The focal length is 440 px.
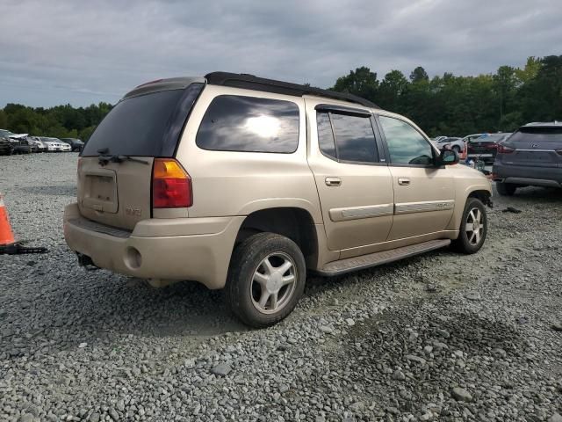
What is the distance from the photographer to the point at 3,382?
2555mm

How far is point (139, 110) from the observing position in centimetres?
331

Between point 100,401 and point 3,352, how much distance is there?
0.98 metres

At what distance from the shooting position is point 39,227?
6.64 metres

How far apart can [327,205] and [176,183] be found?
4.24 feet

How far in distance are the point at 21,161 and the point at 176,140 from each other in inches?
897

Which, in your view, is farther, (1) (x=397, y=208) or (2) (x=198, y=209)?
(1) (x=397, y=208)

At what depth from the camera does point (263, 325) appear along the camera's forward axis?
3227 millimetres

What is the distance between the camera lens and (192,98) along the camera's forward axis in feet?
9.89

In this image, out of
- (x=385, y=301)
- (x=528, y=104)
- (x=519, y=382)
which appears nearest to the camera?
(x=519, y=382)

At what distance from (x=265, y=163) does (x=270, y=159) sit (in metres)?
0.06

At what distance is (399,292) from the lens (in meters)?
4.06

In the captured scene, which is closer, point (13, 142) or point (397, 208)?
point (397, 208)

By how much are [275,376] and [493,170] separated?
8644 millimetres

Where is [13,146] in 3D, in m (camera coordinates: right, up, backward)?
(-16.22, 3.91, -26.78)

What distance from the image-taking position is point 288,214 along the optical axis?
358 cm

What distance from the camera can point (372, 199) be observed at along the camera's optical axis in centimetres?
394

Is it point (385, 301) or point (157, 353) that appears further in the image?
point (385, 301)

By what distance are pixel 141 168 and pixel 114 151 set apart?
0.47m

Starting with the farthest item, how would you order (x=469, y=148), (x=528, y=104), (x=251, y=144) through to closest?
(x=528, y=104) → (x=469, y=148) → (x=251, y=144)

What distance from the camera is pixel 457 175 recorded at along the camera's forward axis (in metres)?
5.09

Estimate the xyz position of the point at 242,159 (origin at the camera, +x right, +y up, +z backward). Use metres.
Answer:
(-0.27, 0.36, -3.08)

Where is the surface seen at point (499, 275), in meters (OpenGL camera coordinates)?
(2.24, -0.66, -4.53)
